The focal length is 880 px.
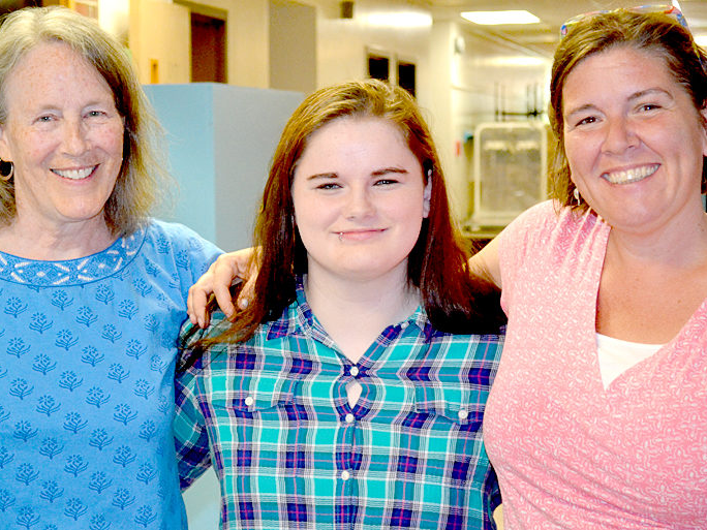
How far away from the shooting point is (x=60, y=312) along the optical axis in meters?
1.75

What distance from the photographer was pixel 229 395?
5.72 feet

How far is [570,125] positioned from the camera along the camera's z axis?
1690 millimetres

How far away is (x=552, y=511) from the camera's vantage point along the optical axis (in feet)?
5.03

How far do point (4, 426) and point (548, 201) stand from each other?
47.7 inches

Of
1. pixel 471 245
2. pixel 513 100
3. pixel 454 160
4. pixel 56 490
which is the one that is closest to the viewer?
pixel 56 490

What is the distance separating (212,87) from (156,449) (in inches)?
38.8

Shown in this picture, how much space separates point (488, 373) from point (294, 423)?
0.40 meters

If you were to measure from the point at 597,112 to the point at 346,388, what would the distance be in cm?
71

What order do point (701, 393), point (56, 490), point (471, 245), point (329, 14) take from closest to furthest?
point (701, 393) < point (56, 490) < point (471, 245) < point (329, 14)

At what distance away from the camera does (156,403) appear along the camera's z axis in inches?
68.5

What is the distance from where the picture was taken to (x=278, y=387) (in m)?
1.72

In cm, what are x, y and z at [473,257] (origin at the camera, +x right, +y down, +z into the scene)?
(28, -2, 201)

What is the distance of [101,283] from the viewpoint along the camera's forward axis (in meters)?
1.81

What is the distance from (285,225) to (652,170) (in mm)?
723

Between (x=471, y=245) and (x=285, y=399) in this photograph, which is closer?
(x=285, y=399)

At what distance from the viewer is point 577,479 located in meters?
1.51

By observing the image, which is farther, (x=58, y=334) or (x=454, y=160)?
(x=454, y=160)

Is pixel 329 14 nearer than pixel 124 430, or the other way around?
pixel 124 430

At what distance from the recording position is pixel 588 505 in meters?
1.50

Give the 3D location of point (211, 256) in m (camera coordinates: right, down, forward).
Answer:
(-0.32, -0.02, 2.00)

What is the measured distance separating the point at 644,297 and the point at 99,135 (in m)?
1.13

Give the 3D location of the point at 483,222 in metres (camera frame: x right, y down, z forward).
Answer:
(1.60, -0.52, 10.86)
